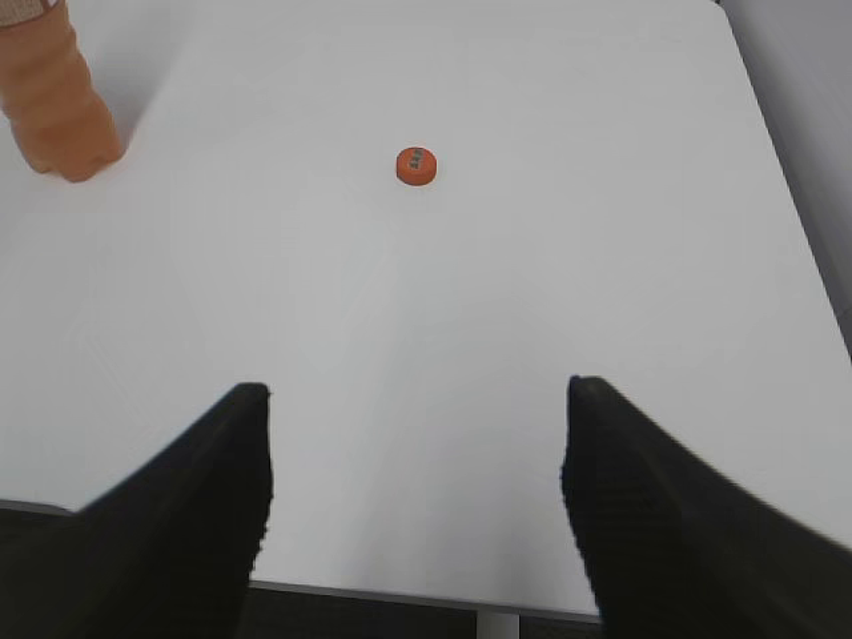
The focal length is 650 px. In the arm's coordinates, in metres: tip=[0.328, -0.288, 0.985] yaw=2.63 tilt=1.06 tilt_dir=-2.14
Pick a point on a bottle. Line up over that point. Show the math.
Bottle: at (63, 127)
Where the gripper would land: (366, 633)
Gap right in the image ≈ -0.204 m
Gap up in the image ≈ 0.285 m
Image right, in the arm's axes = (cos(yaw), sin(yaw)) = (cos(2.63), sin(2.63)) = (-0.872, 0.490)
Image up, in the arm's axes = (-sin(yaw), cos(yaw)) = (-0.490, -0.872)
Move = gap right · image right + gap up · image up = -0.204 · (-0.872, 0.490) + 0.285 · (-0.490, -0.872) = (0.038, -0.348) m
Target = tip + move = (0.328, -0.288) + (0.038, -0.348) = (0.366, -0.636) m
Distance to move = √(0.038² + (-0.348)²) = 0.350 m
Lined up already (within 0.02 m)? 0.350 ≥ 0.02, so no
